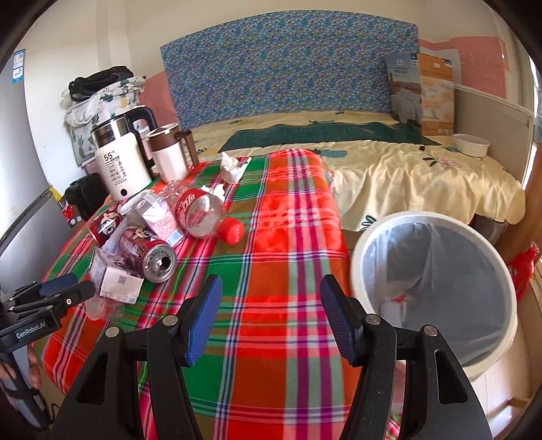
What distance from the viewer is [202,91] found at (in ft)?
4.219

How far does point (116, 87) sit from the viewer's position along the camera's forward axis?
2.470ft

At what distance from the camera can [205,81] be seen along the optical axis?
1233 mm

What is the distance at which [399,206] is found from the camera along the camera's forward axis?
0.564m

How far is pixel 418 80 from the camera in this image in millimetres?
689

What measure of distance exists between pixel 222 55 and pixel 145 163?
1.224 meters

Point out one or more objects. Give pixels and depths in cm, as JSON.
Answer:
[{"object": "bed", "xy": [407, 169], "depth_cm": 52.8}, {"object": "white bin", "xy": [437, 288], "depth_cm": 25.4}, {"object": "can", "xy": [149, 252], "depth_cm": 19.8}, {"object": "cola bottle", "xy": [203, 213], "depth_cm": 24.6}]

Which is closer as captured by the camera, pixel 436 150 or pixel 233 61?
pixel 436 150

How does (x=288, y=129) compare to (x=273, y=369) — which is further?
(x=288, y=129)

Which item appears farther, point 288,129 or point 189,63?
point 189,63

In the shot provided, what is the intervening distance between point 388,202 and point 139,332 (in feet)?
2.188

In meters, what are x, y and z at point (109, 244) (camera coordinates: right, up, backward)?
(-0.247, -0.027, -0.254)

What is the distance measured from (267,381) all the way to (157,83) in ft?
6.311

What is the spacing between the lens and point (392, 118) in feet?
3.714

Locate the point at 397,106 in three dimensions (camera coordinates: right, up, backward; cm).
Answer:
(86.5, 81.6, -103.0)

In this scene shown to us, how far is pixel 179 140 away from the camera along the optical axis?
42.0cm

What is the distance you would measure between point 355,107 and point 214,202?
144.9 cm

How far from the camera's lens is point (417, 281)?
0.954 feet
